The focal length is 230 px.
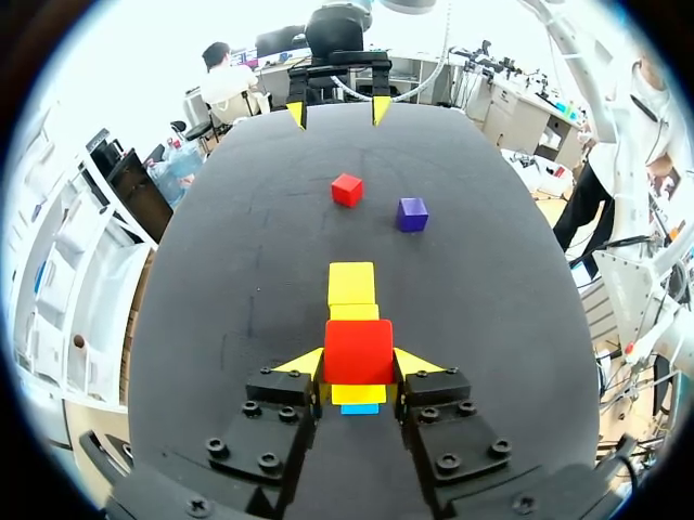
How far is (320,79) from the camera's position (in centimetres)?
138.0

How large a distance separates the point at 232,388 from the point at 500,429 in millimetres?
286

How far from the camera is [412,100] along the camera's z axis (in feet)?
6.90

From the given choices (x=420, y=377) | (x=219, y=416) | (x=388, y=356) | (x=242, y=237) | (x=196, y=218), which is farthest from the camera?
(x=196, y=218)

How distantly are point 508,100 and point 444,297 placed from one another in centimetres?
192.8

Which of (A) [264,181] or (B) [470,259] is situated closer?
(B) [470,259]

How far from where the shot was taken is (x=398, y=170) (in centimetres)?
35.4

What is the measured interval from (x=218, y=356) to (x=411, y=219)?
0.908 ft

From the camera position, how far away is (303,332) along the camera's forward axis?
0.730 feet

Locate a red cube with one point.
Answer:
(357, 350)

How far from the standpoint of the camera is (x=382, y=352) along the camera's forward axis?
10.1 cm

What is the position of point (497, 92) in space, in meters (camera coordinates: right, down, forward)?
(1.156, -1.430, 1.212)

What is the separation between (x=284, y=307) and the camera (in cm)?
23.6

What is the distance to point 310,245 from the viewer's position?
10.92 inches

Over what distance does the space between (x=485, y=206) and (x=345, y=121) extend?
0.36 meters

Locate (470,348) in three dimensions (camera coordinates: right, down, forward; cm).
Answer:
(11.8, 8.8, 20.8)

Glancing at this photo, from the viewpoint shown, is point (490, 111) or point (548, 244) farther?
point (490, 111)

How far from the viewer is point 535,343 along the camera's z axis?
0.664ft
